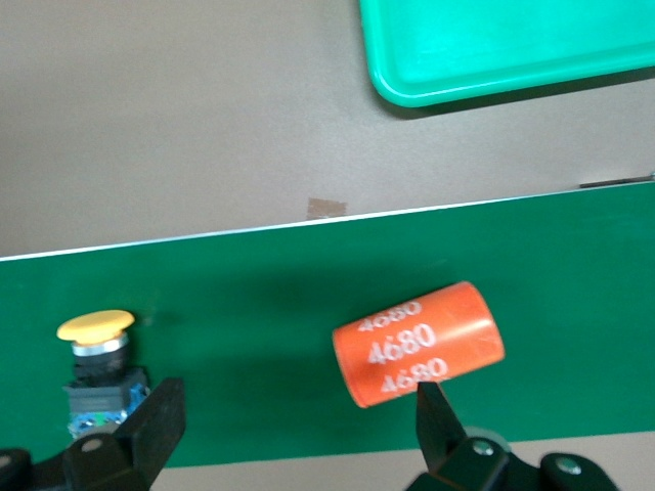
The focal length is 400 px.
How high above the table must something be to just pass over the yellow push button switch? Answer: about 9.1 cm
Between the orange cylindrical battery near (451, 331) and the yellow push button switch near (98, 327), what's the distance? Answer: about 20.4 cm
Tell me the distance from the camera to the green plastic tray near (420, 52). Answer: about 28.7 cm
